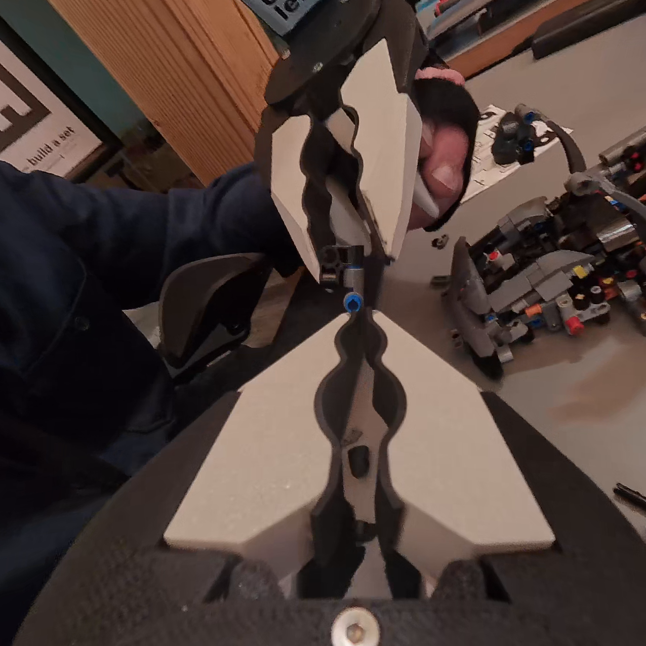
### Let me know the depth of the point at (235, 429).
About 8 cm.

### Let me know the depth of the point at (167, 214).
About 45 cm.

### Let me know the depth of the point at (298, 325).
About 37 cm.

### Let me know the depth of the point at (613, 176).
About 25 cm.

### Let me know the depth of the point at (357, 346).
About 13 cm.

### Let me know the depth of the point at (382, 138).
About 16 cm.

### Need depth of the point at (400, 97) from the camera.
About 16 cm.

